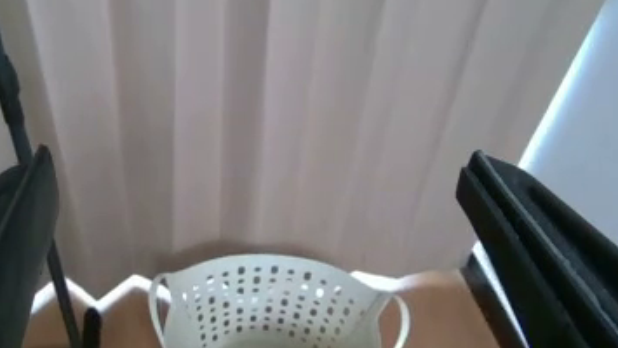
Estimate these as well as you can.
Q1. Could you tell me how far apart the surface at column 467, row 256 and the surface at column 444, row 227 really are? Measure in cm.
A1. about 17.7 cm

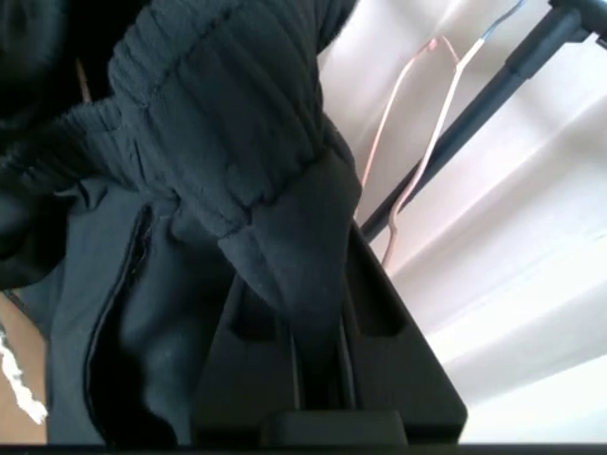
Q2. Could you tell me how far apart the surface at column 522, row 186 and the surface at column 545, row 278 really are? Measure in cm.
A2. about 15.5 cm

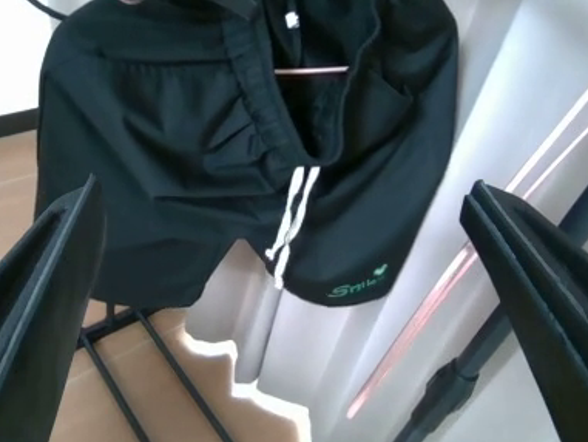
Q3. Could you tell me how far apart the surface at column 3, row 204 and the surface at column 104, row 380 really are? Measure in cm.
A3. about 76.4 cm

